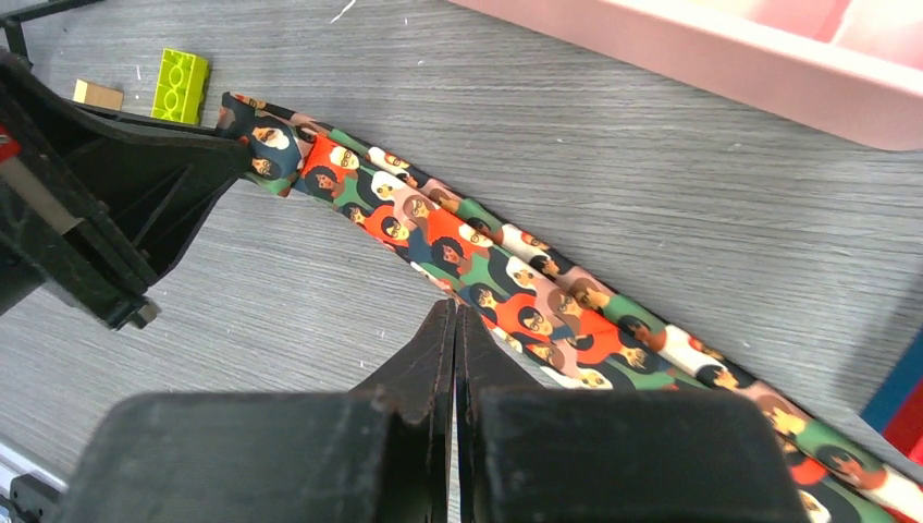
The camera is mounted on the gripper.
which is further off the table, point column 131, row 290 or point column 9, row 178 point column 9, row 178
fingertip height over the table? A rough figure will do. 8 centimetres
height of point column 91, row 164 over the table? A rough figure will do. 13 centimetres
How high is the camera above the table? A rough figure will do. 22 centimetres
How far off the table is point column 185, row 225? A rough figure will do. 8 centimetres
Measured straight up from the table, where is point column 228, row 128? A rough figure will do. 6 centimetres
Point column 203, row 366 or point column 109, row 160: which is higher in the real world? point column 109, row 160
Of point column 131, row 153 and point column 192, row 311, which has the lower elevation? point column 192, row 311
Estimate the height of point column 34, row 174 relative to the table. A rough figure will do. 15 centimetres
